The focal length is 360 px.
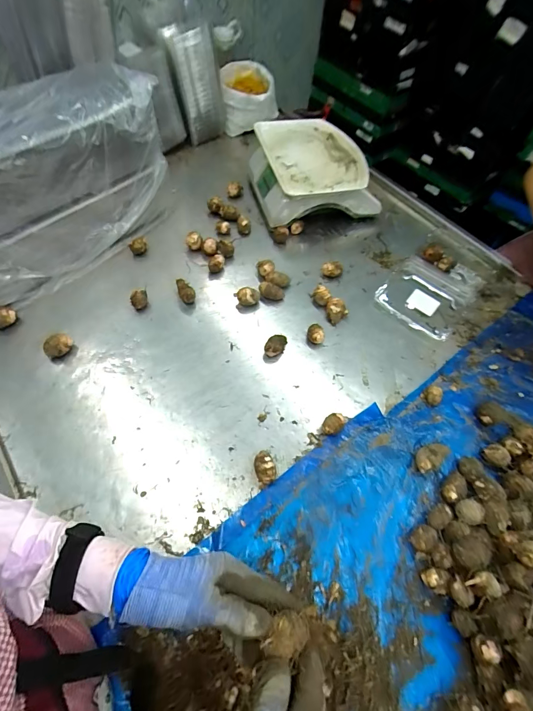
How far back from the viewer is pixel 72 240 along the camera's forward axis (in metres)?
0.70

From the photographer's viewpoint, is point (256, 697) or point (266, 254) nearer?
point (256, 697)

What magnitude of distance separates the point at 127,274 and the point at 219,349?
28.6 centimetres

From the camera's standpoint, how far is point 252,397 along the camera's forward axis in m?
0.65

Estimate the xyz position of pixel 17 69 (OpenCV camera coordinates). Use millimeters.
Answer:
(-605, -696, 866)

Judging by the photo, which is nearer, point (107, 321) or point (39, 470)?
point (39, 470)

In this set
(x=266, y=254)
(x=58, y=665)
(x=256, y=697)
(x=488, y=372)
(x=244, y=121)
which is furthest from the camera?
(x=244, y=121)

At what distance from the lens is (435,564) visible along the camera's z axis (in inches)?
20.19

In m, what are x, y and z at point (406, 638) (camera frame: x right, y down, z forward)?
(0.188, 0.381, 0.480)

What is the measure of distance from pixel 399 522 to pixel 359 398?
214 millimetres

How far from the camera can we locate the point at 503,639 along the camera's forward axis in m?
0.44

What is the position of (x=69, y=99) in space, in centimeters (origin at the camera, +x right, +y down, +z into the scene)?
(-33.3, -43.4, 60.4)

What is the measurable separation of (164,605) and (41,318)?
2.016 feet

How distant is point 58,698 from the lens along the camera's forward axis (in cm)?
32.0

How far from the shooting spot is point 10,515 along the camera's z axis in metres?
0.33

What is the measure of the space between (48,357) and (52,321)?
0.10 metres

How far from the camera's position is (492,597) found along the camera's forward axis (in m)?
0.46

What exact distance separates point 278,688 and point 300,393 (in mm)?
424

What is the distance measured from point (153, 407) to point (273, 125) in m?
0.73

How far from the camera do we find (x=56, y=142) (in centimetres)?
58.4

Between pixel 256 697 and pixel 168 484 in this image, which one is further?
pixel 168 484

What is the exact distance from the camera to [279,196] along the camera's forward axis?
2.602ft

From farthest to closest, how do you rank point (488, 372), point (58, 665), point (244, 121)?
1. point (244, 121)
2. point (488, 372)
3. point (58, 665)
